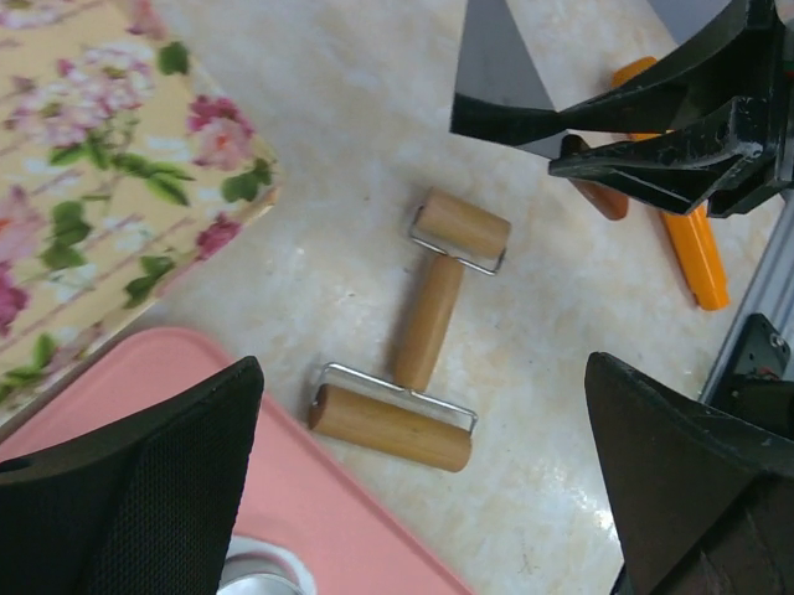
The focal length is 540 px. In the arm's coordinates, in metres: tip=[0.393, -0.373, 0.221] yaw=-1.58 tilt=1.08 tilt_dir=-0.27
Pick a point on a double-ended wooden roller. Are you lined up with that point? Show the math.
Double-ended wooden roller: pixel (354, 418)
Going straight down, the gripper lands at: (283, 372)
Gap right in the image ≈ 0.037 m
Gap up in the image ≈ -0.027 m
Image right, in the arm's axes = (cos(yaw), sin(yaw)) = (cos(-1.58), sin(-1.58)) = (-0.009, -1.000)
Image up, in the arm's axes = (-sin(yaw), cos(yaw)) = (1.000, -0.009)
Move = gap right * image right + gap up * image up = 0.037 * (-0.009, -1.000) + (-0.027) * (1.000, -0.009) = (-0.027, -0.037) m
Goal = tip + move = (0.393, -0.373) + (-0.027, -0.037) = (0.366, -0.410) m
Length of the move = sqrt((-0.027)^2 + (-0.037)^2) = 0.046 m
Lined up (within 0.02 m)? 0.046 >= 0.02, so no
